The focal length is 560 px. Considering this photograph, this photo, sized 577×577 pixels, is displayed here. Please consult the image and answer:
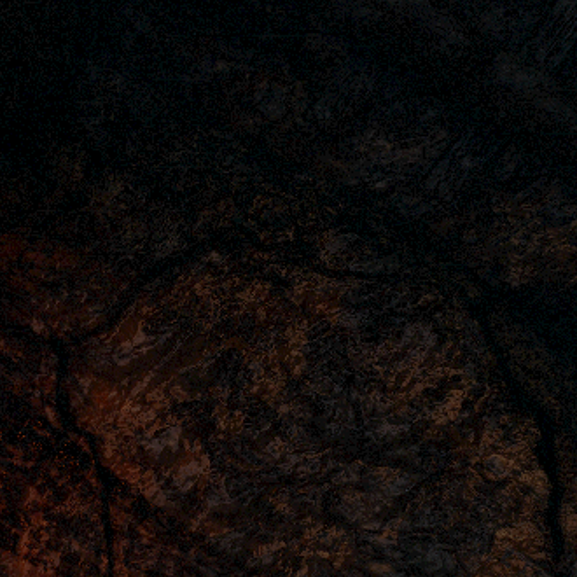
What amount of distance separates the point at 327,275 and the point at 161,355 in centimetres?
103

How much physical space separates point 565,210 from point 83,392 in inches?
112

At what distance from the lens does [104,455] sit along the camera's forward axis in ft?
10.1

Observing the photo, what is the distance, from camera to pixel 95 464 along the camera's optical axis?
3.09m

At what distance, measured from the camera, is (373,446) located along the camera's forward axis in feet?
10.2

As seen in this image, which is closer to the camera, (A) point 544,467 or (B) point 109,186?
(A) point 544,467

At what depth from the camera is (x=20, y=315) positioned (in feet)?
9.93

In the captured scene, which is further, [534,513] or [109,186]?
[109,186]

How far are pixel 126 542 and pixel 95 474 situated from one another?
44 centimetres

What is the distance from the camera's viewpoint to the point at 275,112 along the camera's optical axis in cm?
348

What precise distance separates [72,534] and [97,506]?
220mm

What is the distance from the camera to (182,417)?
3125 mm

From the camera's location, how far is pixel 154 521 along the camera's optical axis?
3.13 m

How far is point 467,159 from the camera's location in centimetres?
303

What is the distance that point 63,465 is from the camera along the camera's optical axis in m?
3.11

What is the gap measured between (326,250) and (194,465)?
1426 mm

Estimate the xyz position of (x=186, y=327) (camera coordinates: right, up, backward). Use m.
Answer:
(-0.59, -0.22, -3.09)

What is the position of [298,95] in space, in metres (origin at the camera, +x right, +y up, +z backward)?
(0.03, 1.17, -3.44)

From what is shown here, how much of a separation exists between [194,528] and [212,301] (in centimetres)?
130

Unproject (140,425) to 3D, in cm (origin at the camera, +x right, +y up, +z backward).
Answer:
(-86, -79, -311)
